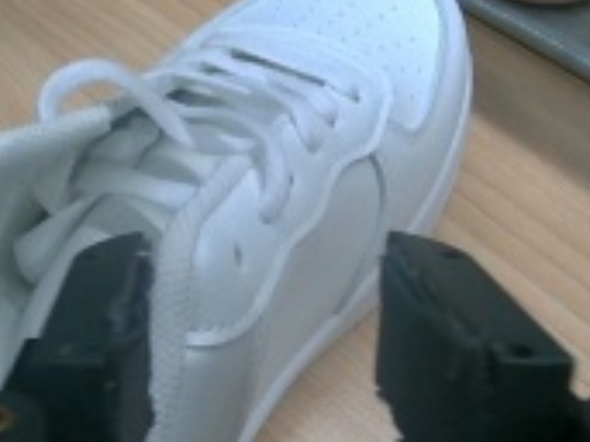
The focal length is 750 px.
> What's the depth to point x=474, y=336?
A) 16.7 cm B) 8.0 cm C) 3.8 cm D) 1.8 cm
B)
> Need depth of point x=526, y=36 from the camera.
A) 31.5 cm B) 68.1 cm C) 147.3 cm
A)
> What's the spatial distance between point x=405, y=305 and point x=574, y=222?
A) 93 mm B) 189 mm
B)
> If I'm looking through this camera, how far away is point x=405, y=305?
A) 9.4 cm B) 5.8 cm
A)
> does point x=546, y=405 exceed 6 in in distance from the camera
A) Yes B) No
B)
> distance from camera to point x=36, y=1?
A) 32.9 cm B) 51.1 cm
A)
